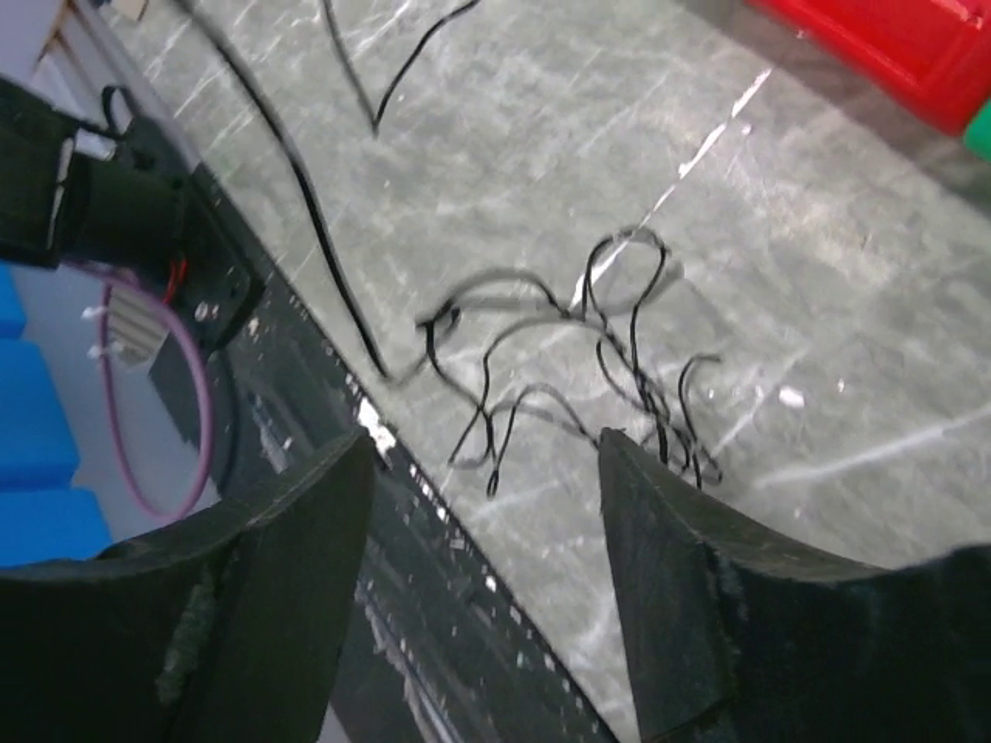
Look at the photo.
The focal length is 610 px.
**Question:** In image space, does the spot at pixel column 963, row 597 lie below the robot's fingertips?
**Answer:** Yes.

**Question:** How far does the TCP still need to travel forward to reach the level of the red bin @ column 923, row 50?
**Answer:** 3.3 inches.

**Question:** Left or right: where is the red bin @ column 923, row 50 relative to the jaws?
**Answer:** Right.

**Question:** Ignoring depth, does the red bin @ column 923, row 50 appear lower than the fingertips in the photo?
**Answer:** No.

